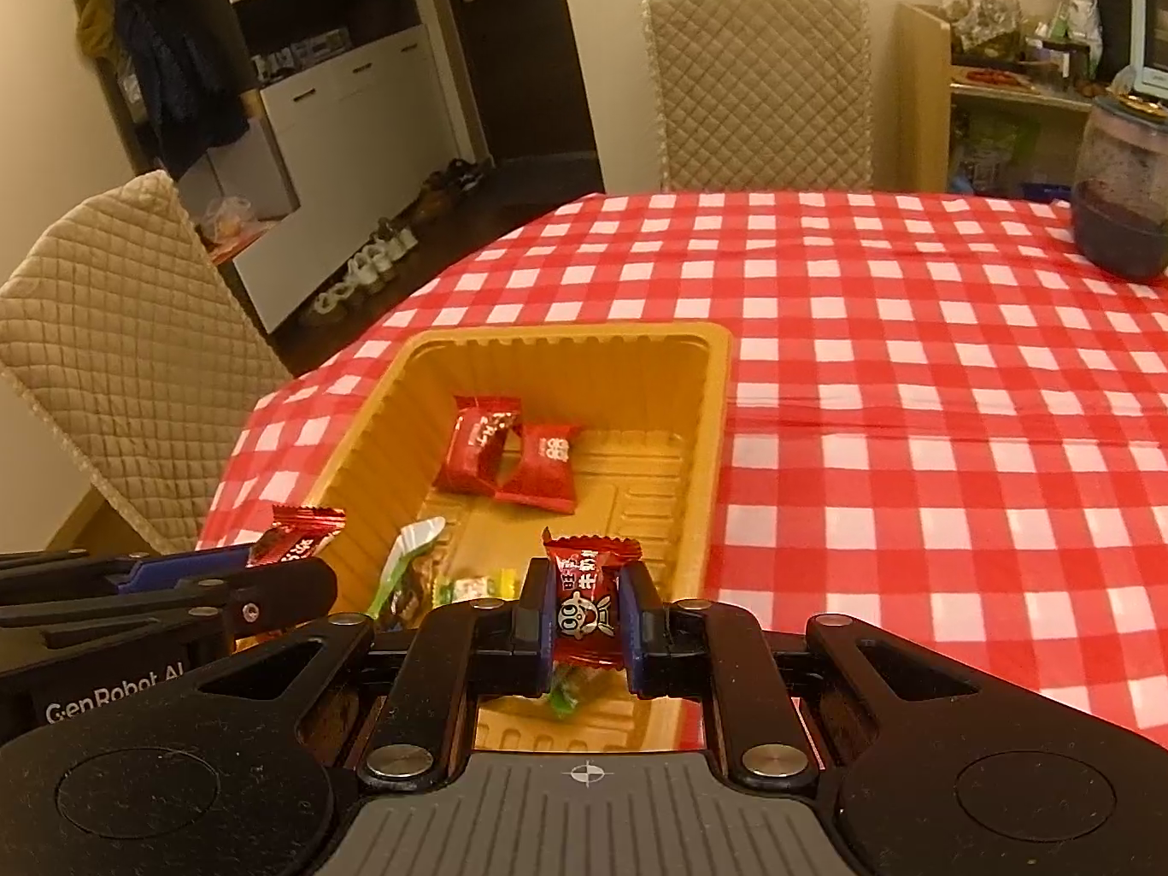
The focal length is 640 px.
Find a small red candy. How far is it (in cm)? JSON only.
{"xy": [585, 566], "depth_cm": 13.6}
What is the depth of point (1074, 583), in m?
0.259
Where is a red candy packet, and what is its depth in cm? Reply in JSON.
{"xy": [542, 481], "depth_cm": 37.0}
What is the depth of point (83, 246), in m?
0.677
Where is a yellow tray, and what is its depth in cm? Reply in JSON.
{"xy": [642, 389], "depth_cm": 39.4}
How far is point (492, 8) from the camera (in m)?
2.717
